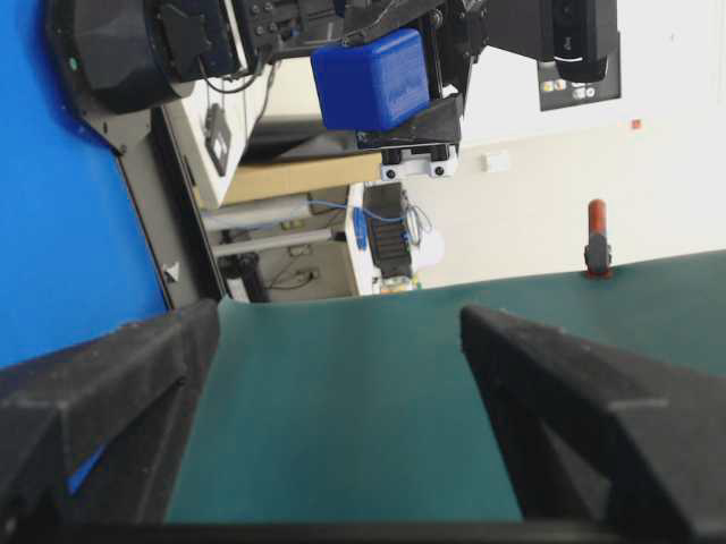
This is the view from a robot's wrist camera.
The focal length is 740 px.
how far is pixel (x=28, y=331) from pixel (x=724, y=431) in real life
approximately 0.597 m

For this image, is the camera closer to pixel (x=337, y=424) or not, when compared with pixel (x=259, y=151)? Write 1 for yes and 0 for no.
1

Based on this photo, what's the distance between the held block near (x=370, y=78) and pixel (x=720, y=202)? Don't guess: give "not visible" if it isn't shown.
approximately 2.974 m

